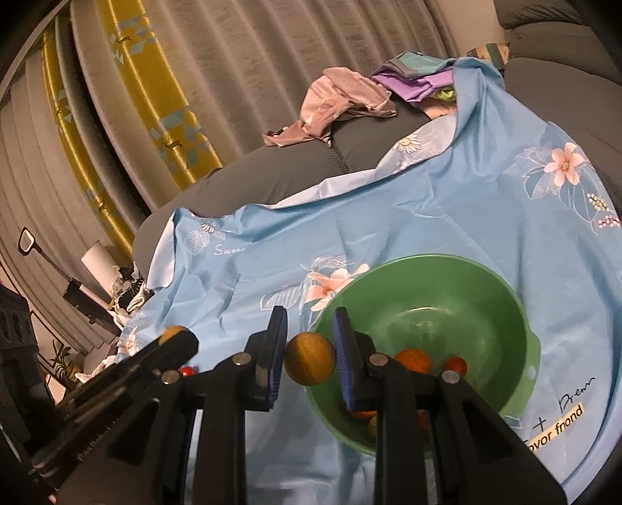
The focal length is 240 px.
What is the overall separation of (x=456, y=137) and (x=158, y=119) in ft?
3.609

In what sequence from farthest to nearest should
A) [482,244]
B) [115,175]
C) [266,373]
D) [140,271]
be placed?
[115,175]
[140,271]
[482,244]
[266,373]

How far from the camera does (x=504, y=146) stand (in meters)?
0.389

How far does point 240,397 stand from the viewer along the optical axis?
0.208ft

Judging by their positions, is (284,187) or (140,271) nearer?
(284,187)

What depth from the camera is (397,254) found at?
1.195ft

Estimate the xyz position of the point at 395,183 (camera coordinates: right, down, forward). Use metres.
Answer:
(0.196, -0.167, 0.525)

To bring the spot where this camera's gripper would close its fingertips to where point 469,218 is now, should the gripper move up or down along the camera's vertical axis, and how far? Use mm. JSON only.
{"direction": "up", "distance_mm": 100}

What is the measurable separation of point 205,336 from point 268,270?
18.3 cm

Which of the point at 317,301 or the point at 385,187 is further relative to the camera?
the point at 385,187

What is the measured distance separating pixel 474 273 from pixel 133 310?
912 mm

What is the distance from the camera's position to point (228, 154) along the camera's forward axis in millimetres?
967

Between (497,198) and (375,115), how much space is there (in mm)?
361

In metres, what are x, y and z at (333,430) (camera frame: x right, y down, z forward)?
(0.016, 0.129, 0.140)

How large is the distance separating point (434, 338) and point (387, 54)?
3.854 feet

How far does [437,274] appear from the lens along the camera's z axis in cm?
23.8

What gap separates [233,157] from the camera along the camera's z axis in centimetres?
97.5

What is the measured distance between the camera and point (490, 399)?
5.64 inches

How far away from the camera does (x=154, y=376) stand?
0.097 metres

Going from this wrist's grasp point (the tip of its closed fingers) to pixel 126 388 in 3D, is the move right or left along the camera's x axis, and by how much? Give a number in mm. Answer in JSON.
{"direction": "left", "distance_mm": 87}

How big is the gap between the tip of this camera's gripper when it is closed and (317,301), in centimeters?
19.9

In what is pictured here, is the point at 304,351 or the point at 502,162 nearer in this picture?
the point at 304,351

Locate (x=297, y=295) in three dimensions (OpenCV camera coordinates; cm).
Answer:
(-2.3, 6.3, 35.9)

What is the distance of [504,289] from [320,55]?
3.552ft

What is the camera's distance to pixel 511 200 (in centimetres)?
34.0

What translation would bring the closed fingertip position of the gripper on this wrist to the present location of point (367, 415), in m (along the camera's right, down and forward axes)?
(0.050, 0.111, 0.050)

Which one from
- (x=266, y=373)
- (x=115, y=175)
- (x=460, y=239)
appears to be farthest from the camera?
(x=115, y=175)
